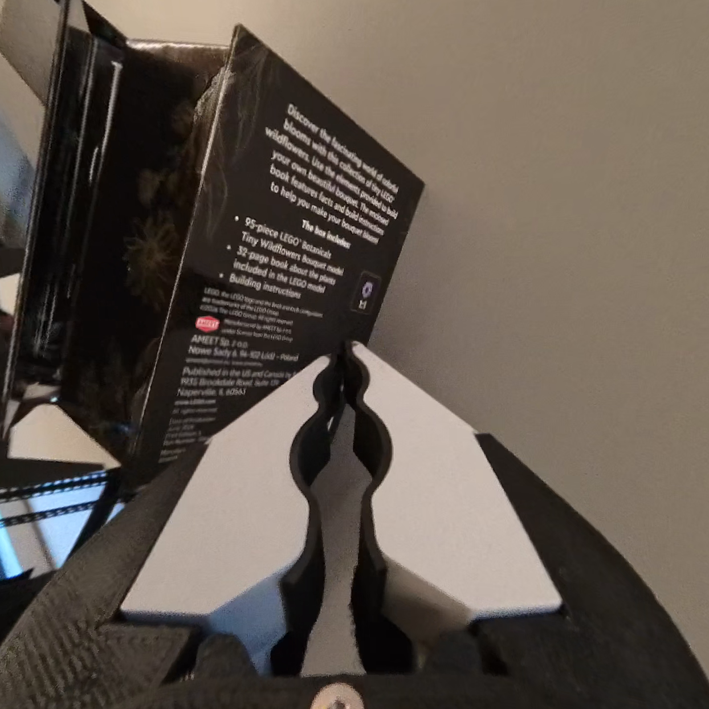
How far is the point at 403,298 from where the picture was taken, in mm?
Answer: About 214 millimeters.
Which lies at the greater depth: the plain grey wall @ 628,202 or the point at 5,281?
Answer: Looks like the point at 5,281.
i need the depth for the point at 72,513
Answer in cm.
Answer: Close to 168.8 centimeters.
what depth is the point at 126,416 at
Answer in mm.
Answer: Estimated at 138 millimeters.
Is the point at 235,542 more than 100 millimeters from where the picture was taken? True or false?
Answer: false
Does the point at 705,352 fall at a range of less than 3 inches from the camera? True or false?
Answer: false
